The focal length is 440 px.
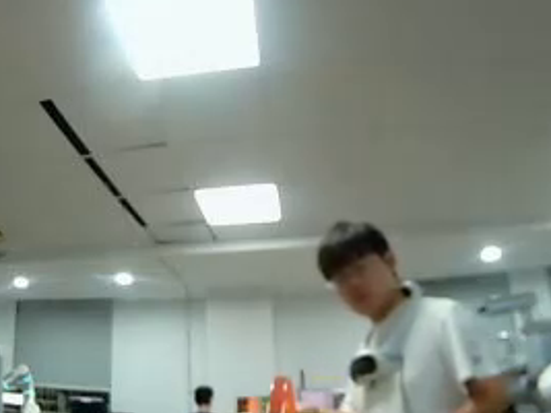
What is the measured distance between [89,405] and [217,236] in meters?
3.094

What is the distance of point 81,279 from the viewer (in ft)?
14.975

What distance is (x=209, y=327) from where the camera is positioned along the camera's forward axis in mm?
5043

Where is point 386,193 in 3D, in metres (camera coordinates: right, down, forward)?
(0.871, -0.109, 3.354)

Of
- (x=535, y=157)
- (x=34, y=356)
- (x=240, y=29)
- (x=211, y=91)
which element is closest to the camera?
(x=240, y=29)

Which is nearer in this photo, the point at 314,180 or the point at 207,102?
the point at 207,102

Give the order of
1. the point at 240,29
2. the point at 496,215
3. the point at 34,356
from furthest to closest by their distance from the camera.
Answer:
the point at 34,356, the point at 496,215, the point at 240,29

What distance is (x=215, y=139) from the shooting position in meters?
2.602

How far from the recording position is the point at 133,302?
531.8cm

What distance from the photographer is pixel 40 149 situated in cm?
248.5

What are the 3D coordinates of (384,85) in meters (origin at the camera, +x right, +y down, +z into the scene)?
(0.576, -0.644, 2.212)

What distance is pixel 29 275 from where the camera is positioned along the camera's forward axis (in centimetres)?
438.9

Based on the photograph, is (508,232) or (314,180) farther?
(508,232)

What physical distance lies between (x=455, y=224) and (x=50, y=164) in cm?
353.1

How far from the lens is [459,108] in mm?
2386

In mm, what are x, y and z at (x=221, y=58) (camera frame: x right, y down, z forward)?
(-246, -679, 1922)

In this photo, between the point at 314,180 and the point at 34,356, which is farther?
the point at 34,356

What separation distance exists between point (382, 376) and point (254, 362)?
13.239ft

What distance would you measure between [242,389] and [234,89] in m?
3.632

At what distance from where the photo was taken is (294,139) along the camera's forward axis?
8.683ft

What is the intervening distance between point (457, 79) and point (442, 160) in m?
0.877

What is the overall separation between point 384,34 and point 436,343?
147.1 cm

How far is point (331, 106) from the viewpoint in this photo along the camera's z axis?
2.370 metres
